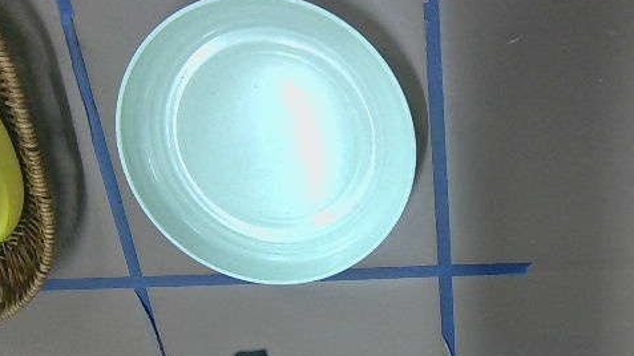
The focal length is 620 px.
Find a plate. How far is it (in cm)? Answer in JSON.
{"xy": [265, 133], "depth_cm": 41.8}
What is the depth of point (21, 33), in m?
0.409
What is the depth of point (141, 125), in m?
0.410
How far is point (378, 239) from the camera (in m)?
0.424
